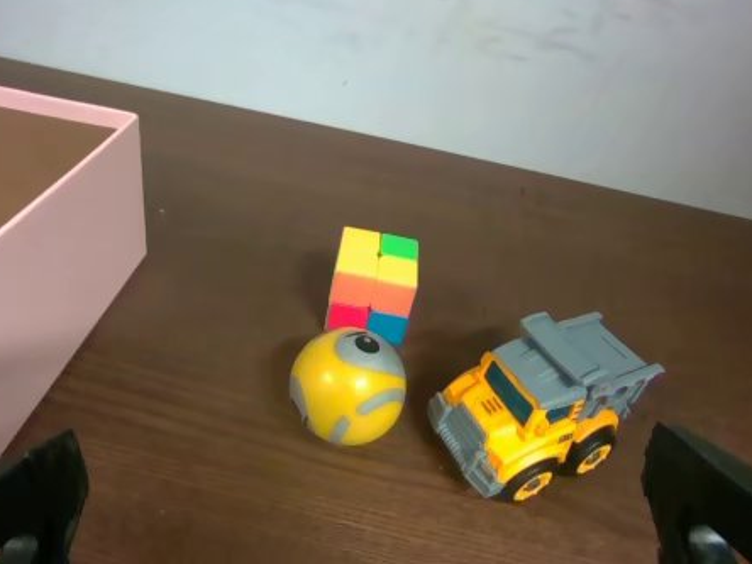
- With image x growing to the right, if the target is the toy truck and the gripper is at the coloured puzzle cube at pixel (373, 292), is the error (target x minus gripper x) negative or positive?
- positive
- Looking from the camera, should the label 'the toy truck is on the right of the coloured puzzle cube at pixel (373, 292)' be rejected?
- no
